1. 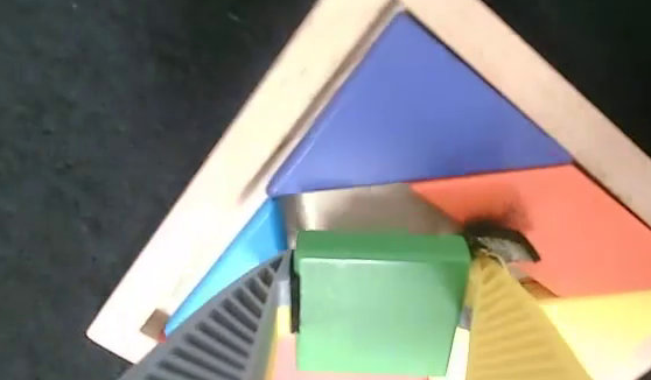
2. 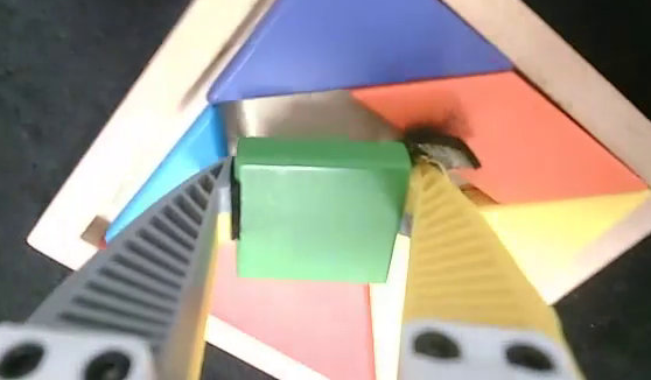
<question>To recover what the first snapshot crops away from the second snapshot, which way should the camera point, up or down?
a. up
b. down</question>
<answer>b</answer>
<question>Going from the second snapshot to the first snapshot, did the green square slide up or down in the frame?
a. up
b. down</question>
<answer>b</answer>
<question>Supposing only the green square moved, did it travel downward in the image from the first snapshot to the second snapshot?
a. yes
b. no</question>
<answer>b</answer>
